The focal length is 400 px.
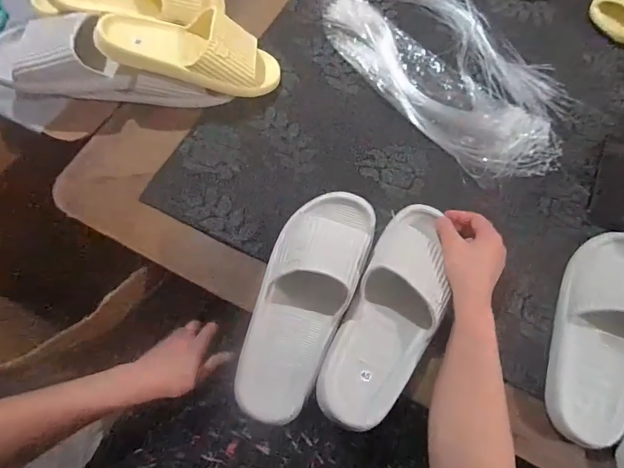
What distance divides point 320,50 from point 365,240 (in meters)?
0.370

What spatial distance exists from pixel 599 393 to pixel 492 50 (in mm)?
544

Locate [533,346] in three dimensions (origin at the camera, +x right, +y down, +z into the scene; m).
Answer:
(0.278, 0.142, 0.501)

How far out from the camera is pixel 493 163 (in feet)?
1.956

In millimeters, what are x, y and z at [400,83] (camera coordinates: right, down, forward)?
(141, -240, 634)

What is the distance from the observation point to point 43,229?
75.5cm

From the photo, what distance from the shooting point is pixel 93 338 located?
53.8 cm

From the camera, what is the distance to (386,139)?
0.604 metres

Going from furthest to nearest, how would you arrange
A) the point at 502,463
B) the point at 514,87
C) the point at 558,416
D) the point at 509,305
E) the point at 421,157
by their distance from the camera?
the point at 514,87 > the point at 421,157 > the point at 509,305 > the point at 558,416 > the point at 502,463

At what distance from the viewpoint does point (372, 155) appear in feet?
1.945

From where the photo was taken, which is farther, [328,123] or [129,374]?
[328,123]

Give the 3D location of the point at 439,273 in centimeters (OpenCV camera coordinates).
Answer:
(15.4, 4.7, 47.9)

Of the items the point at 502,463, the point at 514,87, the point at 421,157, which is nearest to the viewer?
the point at 502,463

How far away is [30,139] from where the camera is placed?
66.4 cm

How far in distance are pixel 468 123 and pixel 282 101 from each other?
292mm

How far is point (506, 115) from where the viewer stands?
0.618 metres

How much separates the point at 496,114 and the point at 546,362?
37.1cm

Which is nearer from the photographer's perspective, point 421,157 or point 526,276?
point 526,276

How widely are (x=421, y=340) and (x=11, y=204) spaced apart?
71.1cm

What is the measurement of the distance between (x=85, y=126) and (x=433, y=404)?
636 mm

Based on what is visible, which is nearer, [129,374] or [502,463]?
[502,463]

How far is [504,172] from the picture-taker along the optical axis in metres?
0.592

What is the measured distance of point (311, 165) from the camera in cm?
57.9
